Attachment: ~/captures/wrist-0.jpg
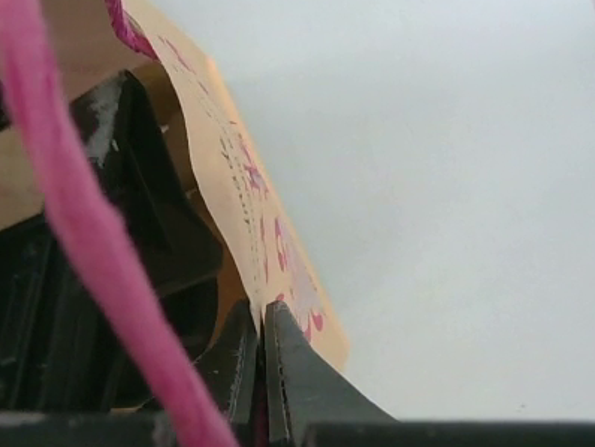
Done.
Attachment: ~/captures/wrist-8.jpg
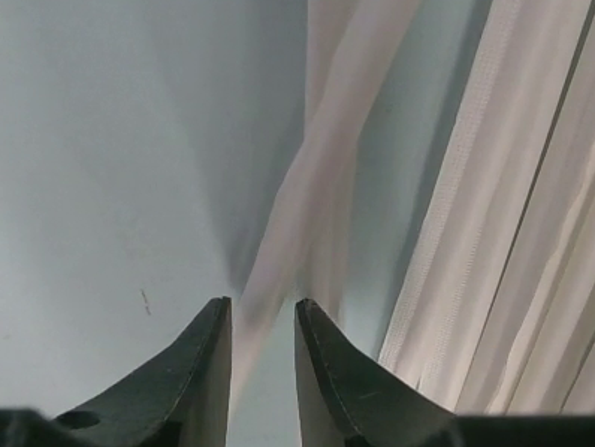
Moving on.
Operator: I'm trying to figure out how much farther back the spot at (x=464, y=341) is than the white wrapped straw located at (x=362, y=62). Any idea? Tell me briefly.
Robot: About 3.6cm further away.
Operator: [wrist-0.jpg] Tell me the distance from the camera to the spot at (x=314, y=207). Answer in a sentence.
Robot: Its depth is about 46.7cm.
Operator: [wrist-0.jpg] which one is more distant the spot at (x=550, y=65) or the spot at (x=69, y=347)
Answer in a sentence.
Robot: The spot at (x=550, y=65) is further.
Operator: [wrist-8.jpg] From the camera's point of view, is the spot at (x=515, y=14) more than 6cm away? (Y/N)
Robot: Y
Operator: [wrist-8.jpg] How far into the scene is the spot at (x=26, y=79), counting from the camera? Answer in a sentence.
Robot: It's 14.7cm away.
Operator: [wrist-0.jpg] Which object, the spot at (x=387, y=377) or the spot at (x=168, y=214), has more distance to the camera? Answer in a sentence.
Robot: The spot at (x=387, y=377) is further.
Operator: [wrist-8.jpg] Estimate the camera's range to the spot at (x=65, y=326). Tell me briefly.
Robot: Somewhere near 19.0cm.
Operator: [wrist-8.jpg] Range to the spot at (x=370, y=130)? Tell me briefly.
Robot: Roughly 13.2cm from the viewpoint.
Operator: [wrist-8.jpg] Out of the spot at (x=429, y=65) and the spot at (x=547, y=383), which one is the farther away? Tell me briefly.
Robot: The spot at (x=547, y=383), I'd say.
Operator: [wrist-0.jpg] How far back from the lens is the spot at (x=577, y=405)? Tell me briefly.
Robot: Depth: 53.8cm.
